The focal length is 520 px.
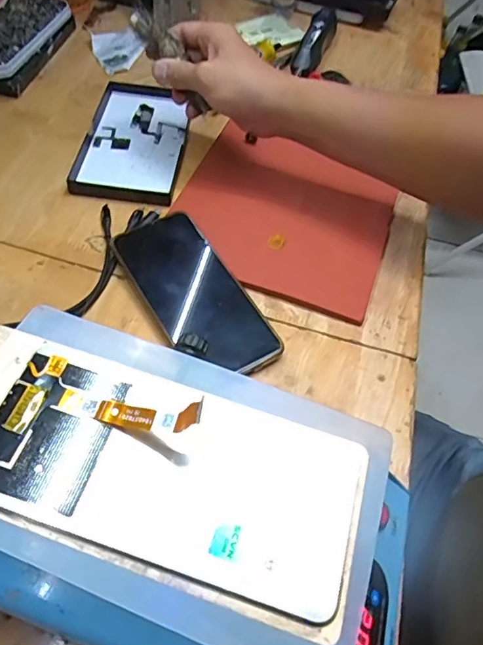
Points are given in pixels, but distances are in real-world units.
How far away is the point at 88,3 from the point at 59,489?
2.291 feet

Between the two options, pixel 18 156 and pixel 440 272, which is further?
pixel 440 272

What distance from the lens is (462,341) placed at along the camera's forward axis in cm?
134.2

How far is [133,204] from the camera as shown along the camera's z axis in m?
0.486

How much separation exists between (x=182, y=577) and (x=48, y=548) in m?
0.053

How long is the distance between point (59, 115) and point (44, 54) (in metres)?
0.099

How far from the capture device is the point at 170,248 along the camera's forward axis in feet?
1.449

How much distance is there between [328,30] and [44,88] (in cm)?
36.6

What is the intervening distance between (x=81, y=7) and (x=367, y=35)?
388mm

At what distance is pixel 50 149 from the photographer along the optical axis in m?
0.521

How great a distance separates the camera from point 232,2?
72.7 centimetres

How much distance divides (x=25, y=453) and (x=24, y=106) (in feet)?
1.546

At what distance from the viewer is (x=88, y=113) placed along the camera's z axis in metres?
0.551

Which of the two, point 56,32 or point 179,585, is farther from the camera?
point 56,32

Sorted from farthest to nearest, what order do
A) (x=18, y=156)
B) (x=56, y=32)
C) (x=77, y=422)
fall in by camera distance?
1. (x=56, y=32)
2. (x=18, y=156)
3. (x=77, y=422)

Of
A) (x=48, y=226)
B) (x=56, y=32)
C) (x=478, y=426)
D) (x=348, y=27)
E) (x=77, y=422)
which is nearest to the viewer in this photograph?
(x=77, y=422)

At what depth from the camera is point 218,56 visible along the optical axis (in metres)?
0.442

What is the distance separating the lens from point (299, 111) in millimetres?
427

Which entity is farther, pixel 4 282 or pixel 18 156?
pixel 18 156

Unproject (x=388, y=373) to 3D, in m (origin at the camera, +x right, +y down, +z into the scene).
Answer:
(0.116, 0.040, 0.418)

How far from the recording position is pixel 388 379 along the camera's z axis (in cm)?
41.4

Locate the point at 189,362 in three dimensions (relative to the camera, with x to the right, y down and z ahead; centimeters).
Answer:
(-2.5, 1.9, 24.9)

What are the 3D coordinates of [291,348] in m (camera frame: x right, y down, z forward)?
(0.040, 0.021, 0.421)
